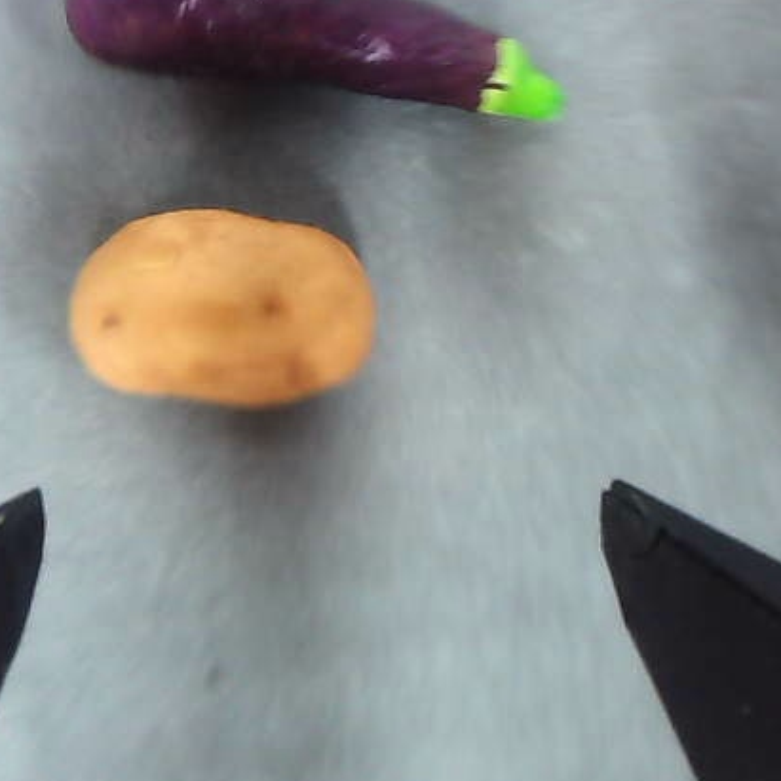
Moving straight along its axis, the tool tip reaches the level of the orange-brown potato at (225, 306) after 126 millimeters.
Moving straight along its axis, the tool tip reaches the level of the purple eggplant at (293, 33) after 195 millimeters.
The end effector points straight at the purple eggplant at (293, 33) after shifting 10 millimeters left and 66 millimeters up.
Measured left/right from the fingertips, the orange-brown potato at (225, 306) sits 29 millimeters left.
